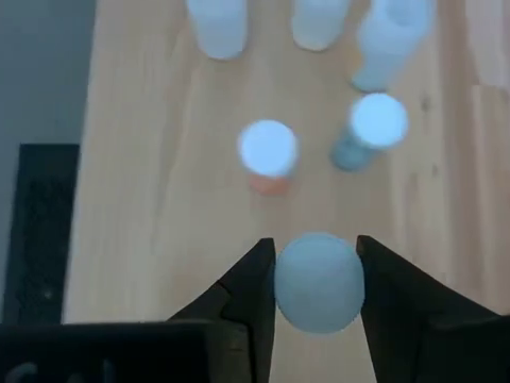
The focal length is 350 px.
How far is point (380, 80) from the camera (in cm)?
21.6
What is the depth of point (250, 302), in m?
0.07
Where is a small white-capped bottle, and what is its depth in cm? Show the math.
Position in the image: (225, 46)
Endpoints: (194, 29), (247, 29)
Apparent size = 247 − 194 = 53 px
Actual size ≈ 3.3 cm
Depth = focal length × actual size ÷ apparent size = 350 × 3.3 ÷ 53 = 21.8 cm
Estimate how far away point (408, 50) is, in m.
0.19
